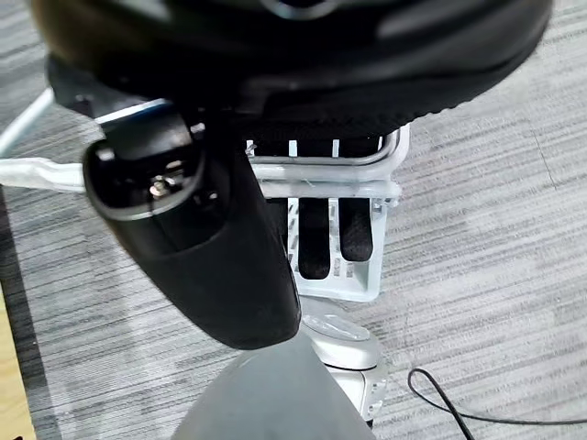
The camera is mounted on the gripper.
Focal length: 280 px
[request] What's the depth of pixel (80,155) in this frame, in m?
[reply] 0.626 m
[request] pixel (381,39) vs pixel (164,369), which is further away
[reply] pixel (164,369)
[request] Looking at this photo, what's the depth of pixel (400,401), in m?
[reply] 0.555 m
